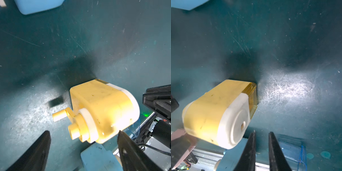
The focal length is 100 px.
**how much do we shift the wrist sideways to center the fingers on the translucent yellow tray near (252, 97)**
Left by 0.9 centimetres.

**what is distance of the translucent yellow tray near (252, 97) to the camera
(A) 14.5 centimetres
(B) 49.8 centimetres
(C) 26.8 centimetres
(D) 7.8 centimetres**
A

